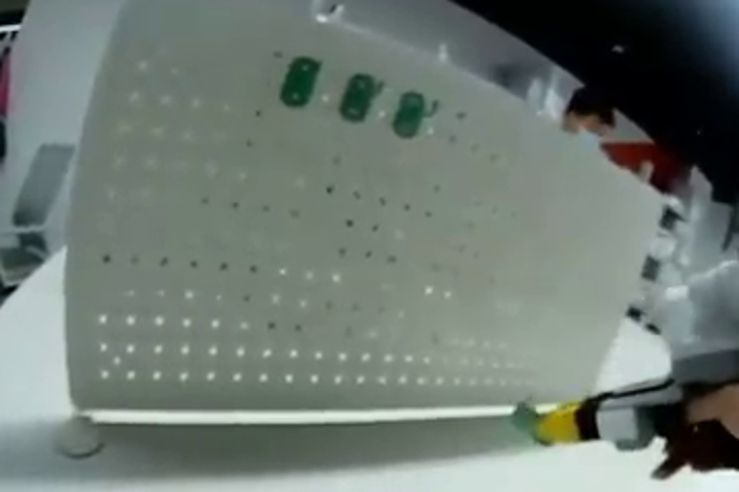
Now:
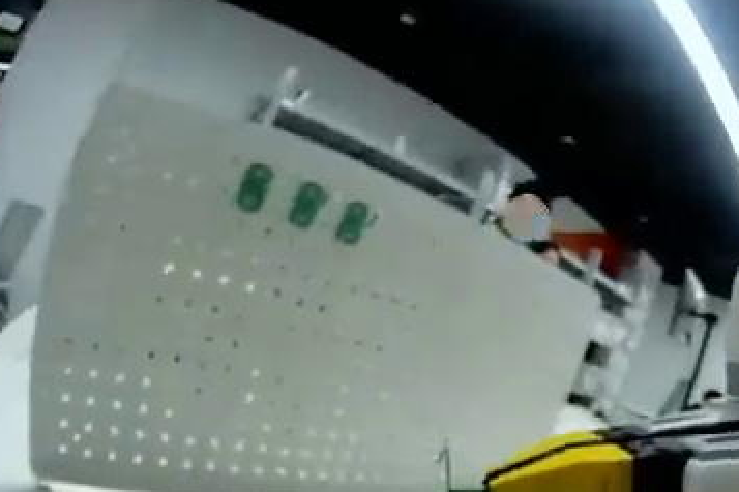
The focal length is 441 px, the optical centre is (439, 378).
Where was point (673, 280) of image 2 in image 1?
[725, 197]
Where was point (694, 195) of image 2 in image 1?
out of view
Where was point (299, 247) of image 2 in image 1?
[351, 141]
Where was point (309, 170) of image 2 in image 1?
[358, 61]
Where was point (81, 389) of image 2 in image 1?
[120, 308]
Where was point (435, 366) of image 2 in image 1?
[500, 266]
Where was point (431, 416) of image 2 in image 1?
[495, 319]
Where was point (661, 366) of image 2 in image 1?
hidden
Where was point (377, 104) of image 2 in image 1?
[415, 16]
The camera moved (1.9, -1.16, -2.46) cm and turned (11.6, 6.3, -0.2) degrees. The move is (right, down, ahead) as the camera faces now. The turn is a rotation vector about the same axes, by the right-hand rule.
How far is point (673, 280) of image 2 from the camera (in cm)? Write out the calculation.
Match in image 1: (725, 197)
Lens distortion: too large to triangulate
Depth ≈ 476.1 cm
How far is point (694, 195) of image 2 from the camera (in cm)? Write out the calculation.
Match in image 1: out of view, so can't triangulate
Depth ≈ 323.5 cm
